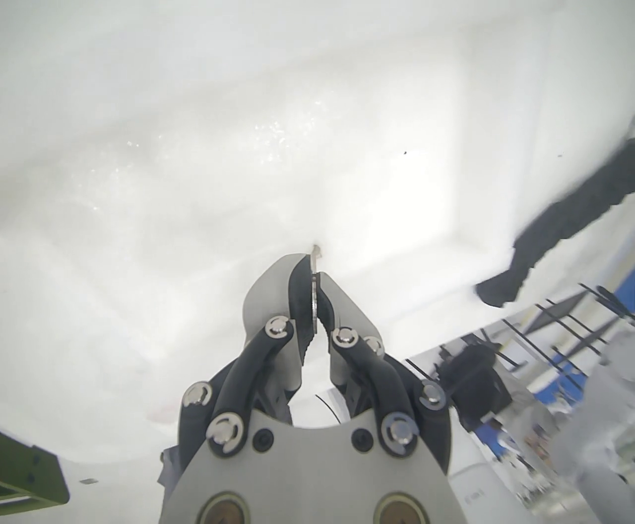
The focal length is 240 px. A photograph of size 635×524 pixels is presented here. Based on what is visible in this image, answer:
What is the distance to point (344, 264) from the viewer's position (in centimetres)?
19.6

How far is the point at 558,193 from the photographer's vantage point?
0.244 metres

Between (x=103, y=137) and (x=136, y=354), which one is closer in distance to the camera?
(x=103, y=137)

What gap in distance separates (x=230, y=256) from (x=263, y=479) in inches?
4.88

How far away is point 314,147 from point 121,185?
9.9cm

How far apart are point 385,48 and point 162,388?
291mm

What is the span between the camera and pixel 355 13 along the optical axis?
10.2 centimetres

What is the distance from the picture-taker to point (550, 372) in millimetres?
2422

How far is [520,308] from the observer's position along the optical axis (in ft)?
1.379

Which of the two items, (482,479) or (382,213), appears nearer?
(382,213)

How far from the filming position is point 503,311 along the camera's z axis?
0.391 meters

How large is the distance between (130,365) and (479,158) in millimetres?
317

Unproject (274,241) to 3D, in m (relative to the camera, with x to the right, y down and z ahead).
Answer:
(-0.026, -0.021, 0.158)

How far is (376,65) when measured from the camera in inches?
4.65

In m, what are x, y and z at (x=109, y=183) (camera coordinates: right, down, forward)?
(-0.094, -0.041, 0.103)

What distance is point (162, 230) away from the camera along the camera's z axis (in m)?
0.127

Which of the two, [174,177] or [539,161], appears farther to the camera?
[539,161]

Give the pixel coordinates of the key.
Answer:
(314, 305)
